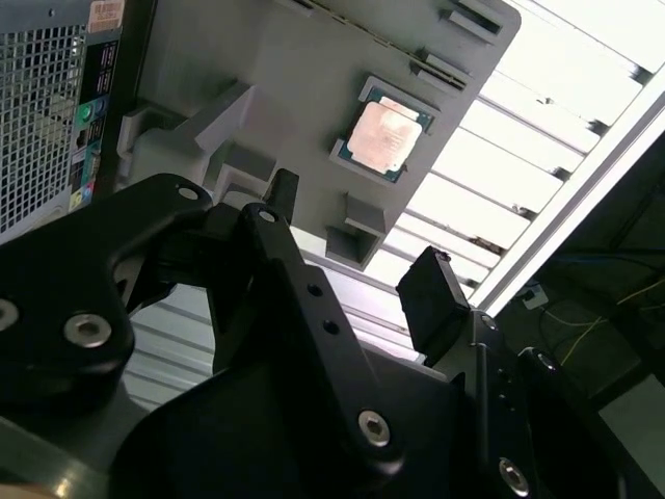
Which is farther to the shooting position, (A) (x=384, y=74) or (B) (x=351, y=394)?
(A) (x=384, y=74)

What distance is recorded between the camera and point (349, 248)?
0.330 m

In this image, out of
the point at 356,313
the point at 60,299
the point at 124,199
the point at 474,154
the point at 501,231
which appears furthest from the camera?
the point at 356,313

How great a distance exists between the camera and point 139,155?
171mm

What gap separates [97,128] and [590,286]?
1.445 m

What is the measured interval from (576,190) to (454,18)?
17.3 centimetres

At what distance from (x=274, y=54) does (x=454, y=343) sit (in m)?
0.235

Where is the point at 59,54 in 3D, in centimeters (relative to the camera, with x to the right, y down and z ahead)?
(-14.3, -10.2, 21.5)

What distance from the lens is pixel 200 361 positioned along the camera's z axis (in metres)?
0.446

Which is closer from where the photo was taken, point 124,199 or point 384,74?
point 124,199

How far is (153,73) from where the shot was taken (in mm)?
284

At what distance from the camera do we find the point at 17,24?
0.576ft

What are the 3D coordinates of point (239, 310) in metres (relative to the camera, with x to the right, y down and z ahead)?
(-0.022, 0.015, 0.099)

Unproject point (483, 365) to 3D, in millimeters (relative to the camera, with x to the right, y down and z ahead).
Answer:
(35, 27, 93)

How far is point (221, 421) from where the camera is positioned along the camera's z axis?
0.061m

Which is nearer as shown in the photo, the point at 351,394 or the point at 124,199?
the point at 351,394

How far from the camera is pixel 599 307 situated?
52.52 inches

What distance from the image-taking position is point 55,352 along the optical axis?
0.179 ft

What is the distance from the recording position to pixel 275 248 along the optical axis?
0.318ft

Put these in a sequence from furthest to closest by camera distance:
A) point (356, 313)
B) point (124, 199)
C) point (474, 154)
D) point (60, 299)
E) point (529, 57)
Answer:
point (356, 313)
point (474, 154)
point (529, 57)
point (124, 199)
point (60, 299)

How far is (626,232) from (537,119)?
3.783 feet

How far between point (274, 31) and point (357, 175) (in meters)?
0.115

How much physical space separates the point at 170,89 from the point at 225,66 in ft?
0.146
